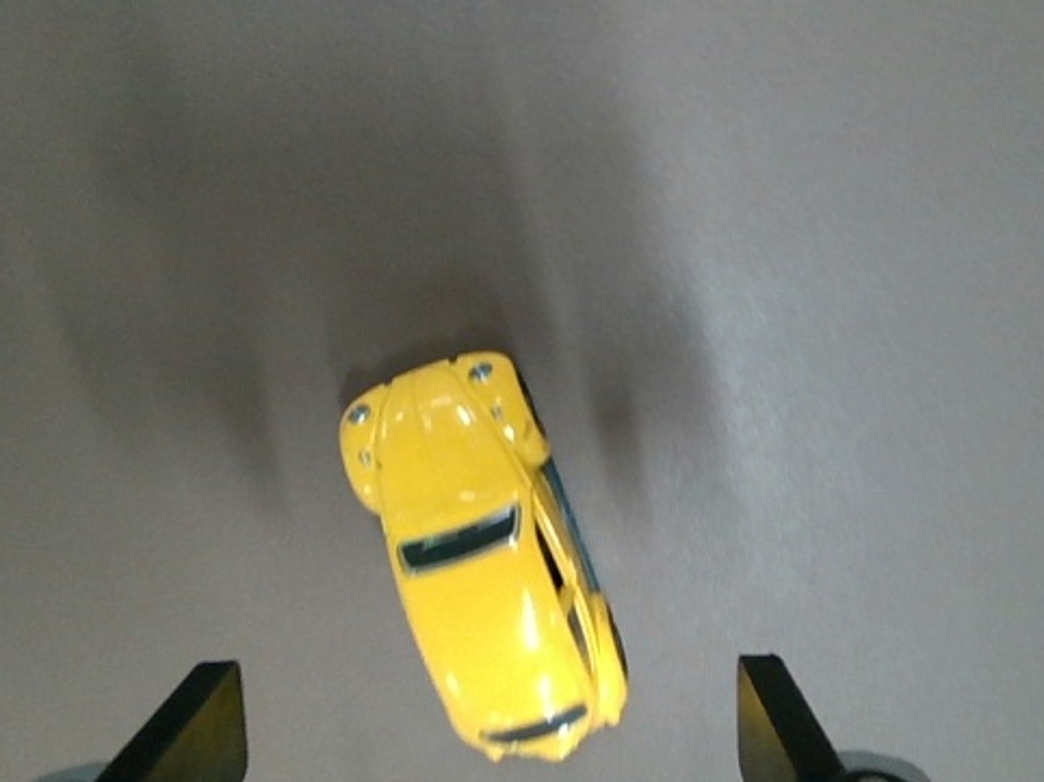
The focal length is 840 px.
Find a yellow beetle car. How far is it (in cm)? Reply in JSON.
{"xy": [445, 445], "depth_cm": 18.5}
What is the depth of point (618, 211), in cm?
20.4
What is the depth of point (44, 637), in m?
0.226
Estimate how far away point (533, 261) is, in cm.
20.7
